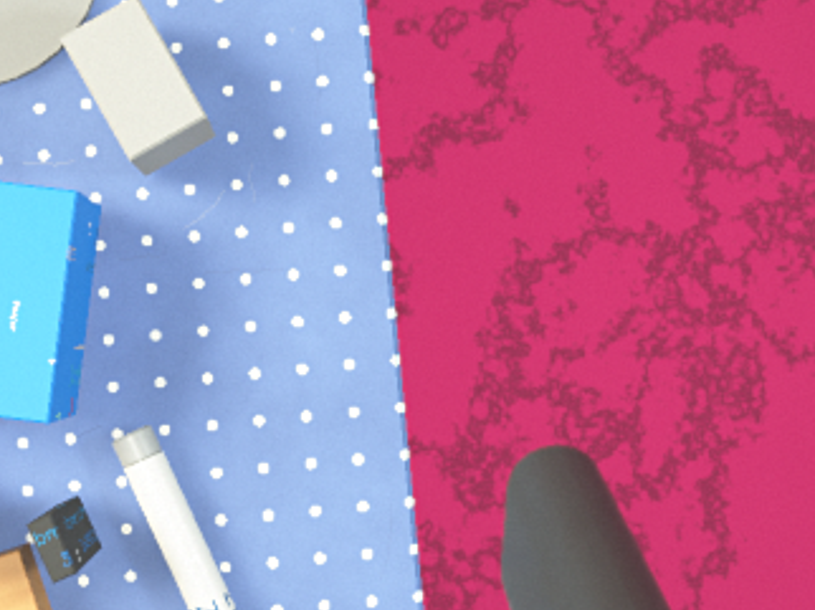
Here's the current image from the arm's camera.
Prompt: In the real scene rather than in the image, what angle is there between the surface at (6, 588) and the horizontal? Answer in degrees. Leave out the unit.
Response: 0

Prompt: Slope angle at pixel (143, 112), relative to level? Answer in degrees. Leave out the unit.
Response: 0

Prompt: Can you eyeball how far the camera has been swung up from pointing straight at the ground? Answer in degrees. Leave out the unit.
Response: 5

